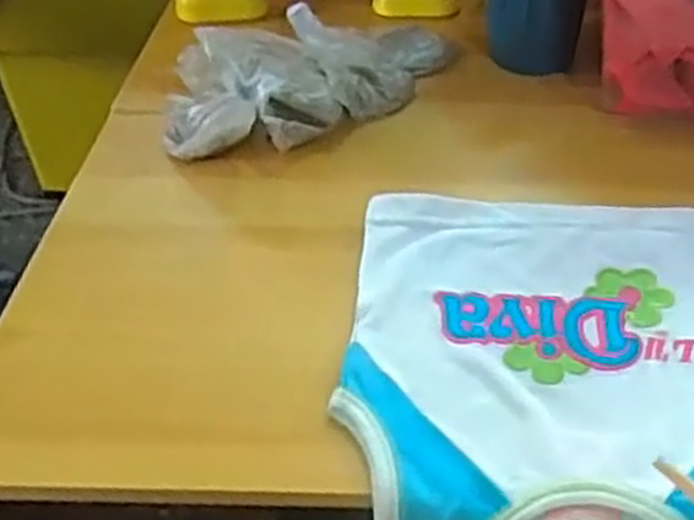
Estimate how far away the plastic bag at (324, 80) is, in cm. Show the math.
Edges: (163, 125), (454, 48)
Real span ≈ 21.2 cm
Span in pixels = √((454 - 163)² + (125 - 48)²) = 301 px
Focal length ≈ 920 px
Depth = focal length × real span / span in pixels = 920 × 21.2 / 301 = 64.8 cm
